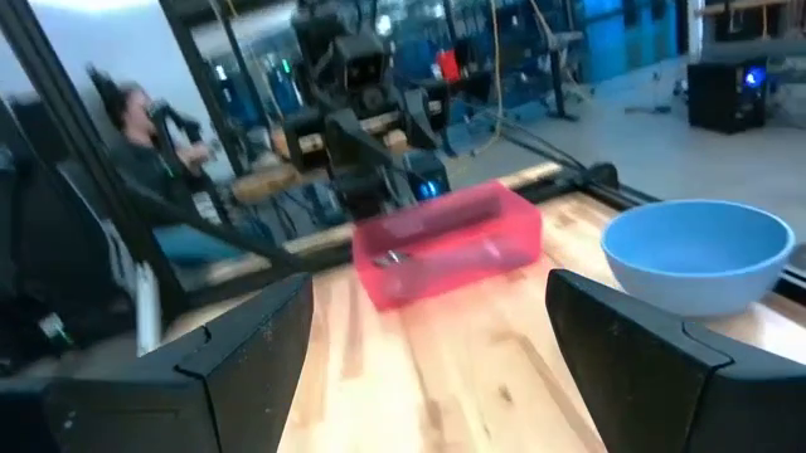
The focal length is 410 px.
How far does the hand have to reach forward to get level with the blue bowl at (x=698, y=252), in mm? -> Roughly 299 millimetres.
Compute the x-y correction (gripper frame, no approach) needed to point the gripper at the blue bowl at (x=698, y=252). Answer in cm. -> Go 30.5 centimetres to the right and 12.6 centimetres down.
